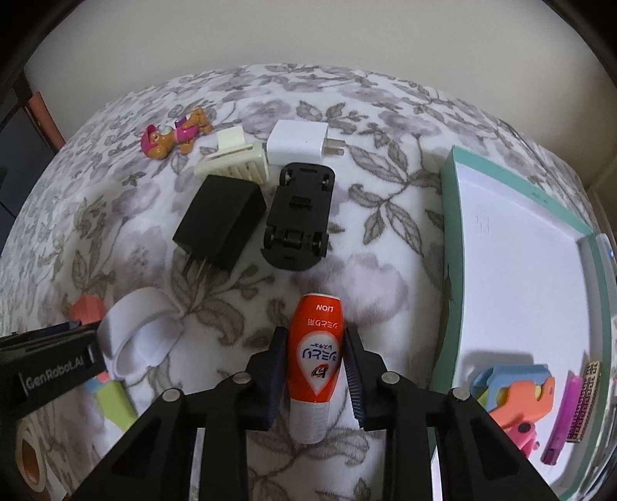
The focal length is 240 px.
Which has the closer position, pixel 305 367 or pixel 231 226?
pixel 305 367

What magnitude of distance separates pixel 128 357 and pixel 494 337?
0.755 ft

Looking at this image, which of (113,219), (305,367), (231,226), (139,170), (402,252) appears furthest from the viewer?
(139,170)

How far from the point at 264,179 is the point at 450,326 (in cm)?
15.4

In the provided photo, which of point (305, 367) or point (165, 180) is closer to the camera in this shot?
point (305, 367)

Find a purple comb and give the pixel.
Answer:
[562, 420]

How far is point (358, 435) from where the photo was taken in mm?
103

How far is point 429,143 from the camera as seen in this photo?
18.9cm

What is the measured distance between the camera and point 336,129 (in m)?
0.195

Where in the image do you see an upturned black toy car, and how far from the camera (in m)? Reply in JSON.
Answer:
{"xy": [299, 216], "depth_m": 0.130}

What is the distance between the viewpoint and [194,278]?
0.459ft

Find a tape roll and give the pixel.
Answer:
(29,458)

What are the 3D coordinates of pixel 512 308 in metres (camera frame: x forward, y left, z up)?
(0.123, -0.141, -0.026)

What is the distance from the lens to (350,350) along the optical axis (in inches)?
3.84

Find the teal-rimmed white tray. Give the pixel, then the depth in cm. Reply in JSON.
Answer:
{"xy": [449, 247], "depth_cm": 13.2}

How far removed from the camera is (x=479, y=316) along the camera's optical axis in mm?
123

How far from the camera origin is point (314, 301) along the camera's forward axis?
11.2cm

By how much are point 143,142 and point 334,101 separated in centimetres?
21.3

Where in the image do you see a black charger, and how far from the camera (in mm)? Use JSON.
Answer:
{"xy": [219, 224], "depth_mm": 124}

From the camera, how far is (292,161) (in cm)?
16.5

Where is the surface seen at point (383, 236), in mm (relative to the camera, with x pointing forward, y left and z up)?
(149, -46, 23)

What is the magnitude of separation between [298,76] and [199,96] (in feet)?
0.493

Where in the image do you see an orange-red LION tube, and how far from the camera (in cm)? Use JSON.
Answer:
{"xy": [315, 358], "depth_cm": 10.1}
